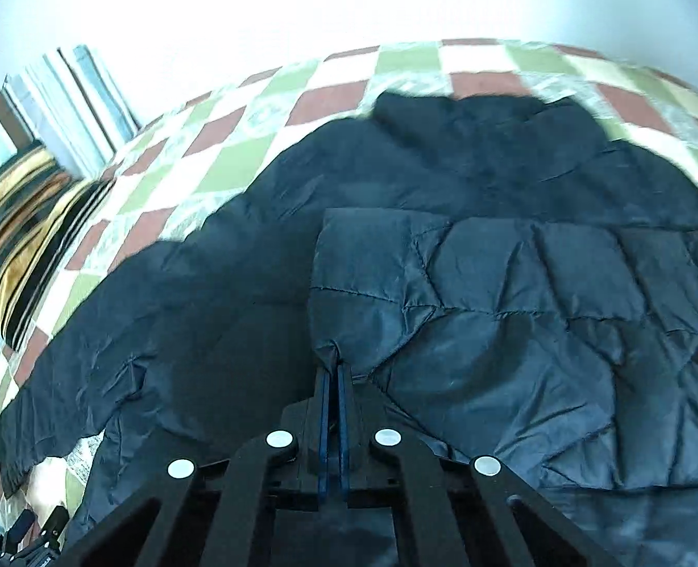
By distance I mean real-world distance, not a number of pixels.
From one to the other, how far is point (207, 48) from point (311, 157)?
61.9 cm

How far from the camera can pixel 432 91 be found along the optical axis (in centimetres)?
30.7

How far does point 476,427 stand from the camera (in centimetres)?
10.8

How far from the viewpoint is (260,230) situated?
0.727 feet

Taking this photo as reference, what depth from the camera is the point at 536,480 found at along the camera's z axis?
0.308 feet

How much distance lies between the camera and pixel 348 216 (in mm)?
159

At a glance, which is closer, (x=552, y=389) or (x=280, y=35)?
(x=552, y=389)

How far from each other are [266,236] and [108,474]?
0.678 ft

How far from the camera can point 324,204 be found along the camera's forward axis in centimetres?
21.2

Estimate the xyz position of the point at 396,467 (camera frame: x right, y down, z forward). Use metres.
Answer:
(0.011, 0.043, 0.065)

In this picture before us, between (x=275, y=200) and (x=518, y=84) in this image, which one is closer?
(x=275, y=200)

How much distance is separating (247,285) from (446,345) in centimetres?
12.8

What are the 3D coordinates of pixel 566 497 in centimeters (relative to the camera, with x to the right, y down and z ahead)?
(9.4, 8.8, 8.7)

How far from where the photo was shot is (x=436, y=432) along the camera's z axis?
0.369ft

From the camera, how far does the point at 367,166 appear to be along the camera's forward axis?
0.217 m

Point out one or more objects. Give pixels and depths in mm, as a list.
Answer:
- black quilted jacket [512,323]: 125 mm

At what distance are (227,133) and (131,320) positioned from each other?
317 millimetres

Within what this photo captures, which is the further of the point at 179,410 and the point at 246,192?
the point at 246,192
